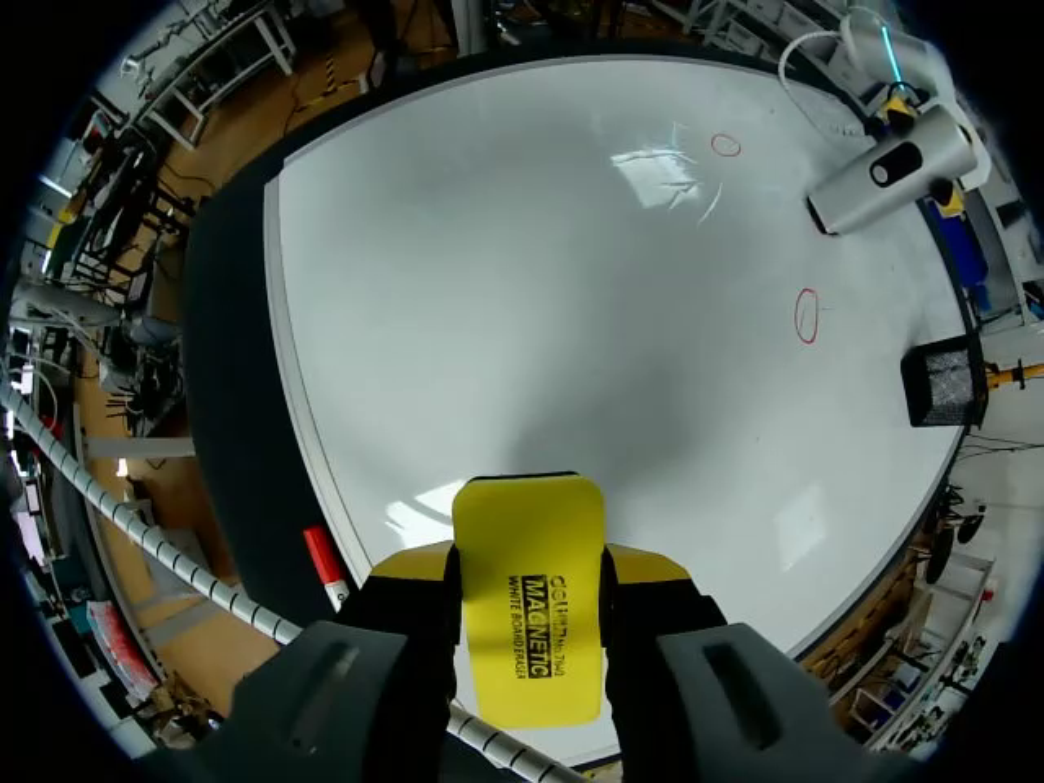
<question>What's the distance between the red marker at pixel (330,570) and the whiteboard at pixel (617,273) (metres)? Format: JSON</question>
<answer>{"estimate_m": 0.255}</answer>
